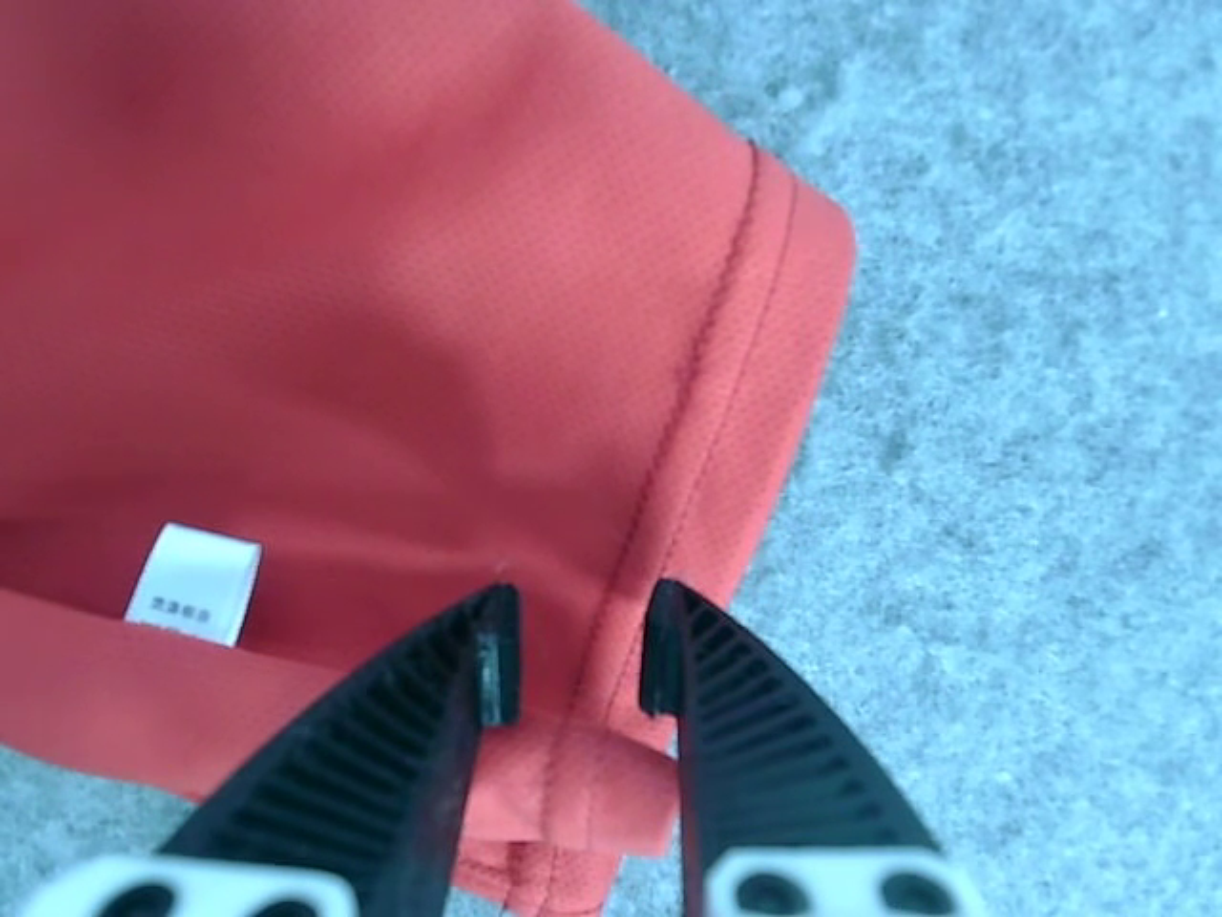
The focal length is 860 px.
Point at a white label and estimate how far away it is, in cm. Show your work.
Location: (193, 581)
Edges: (141, 569), (250, 596)
Span in the image = sqrt((250 - 141)**2 + (596 - 569)**2) = 112 px
True span ~ 1.7 cm
Distance = focal length * true span / span in the image = 860 * 1.7 / 112 = 13.1 cm
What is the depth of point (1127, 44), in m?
0.142
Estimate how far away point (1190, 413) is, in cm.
15.1
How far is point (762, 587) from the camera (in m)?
0.155
